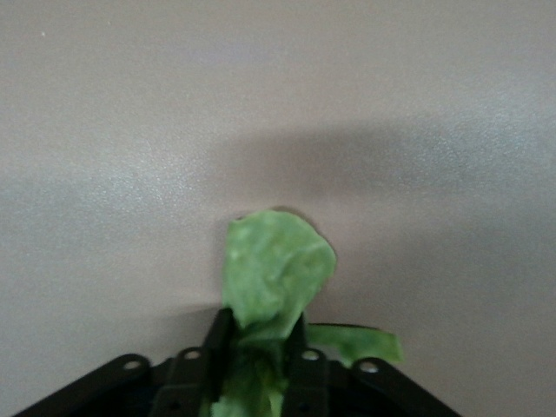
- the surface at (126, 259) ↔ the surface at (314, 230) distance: 9 centimetres
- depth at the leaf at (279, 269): 14 centimetres
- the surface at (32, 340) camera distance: 16 centimetres
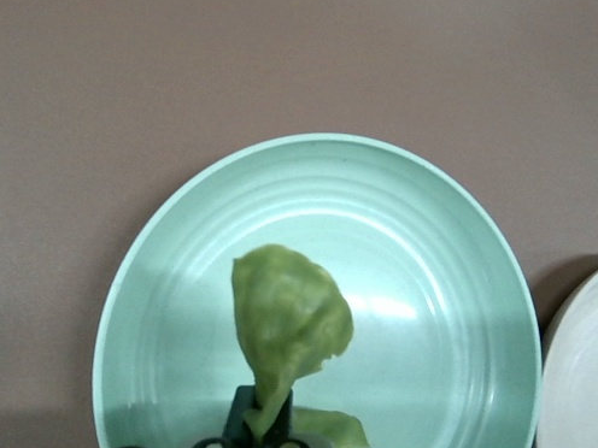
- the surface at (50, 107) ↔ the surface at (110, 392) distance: 12 centimetres
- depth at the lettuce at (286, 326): 14 centimetres
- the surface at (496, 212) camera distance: 26 centimetres
